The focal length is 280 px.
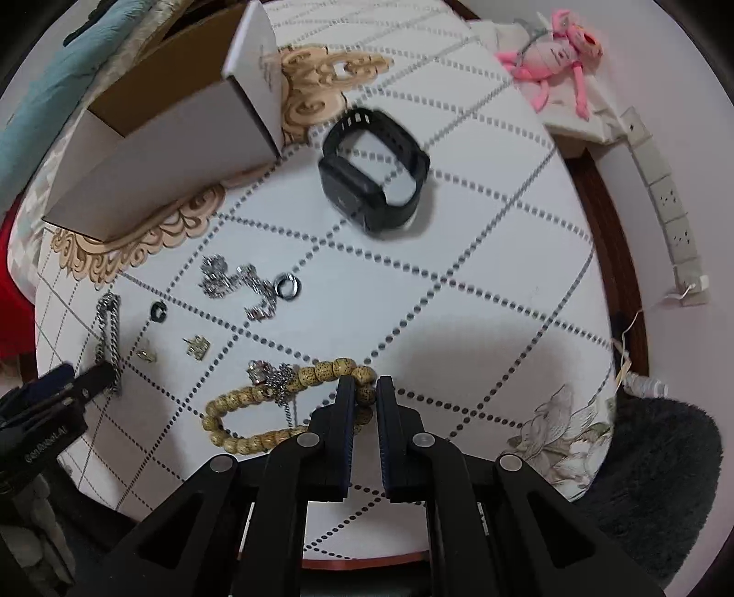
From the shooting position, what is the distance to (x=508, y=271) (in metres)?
0.13

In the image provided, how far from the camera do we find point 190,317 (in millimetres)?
140

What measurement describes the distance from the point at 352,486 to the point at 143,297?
172mm

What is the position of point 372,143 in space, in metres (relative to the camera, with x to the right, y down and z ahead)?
(0.004, -0.095, 0.140)

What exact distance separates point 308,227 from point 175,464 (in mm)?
170

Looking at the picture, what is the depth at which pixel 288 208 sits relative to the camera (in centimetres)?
14.0

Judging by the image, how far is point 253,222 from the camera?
142 mm

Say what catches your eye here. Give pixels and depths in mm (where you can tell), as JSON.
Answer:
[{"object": "pink toy", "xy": [555, 50]}, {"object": "wooden bead bracelet", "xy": [257, 395]}, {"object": "round patterned table", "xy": [505, 285], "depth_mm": 128}, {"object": "black watch", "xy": [374, 183], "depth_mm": 104}, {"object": "power strip", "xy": [665, 202]}, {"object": "small silver pendant chain", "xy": [270, 378]}]

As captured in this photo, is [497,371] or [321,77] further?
[321,77]

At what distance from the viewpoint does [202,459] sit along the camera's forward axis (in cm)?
13.3

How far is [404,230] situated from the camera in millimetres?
134

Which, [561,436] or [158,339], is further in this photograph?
[158,339]

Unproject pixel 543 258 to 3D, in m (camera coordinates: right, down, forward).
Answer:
(0.095, -0.028, 0.127)

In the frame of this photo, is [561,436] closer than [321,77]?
Yes

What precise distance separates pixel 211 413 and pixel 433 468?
124 mm

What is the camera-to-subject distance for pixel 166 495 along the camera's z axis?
13.2 cm

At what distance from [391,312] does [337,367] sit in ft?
0.12

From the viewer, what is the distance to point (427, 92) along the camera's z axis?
0.14m
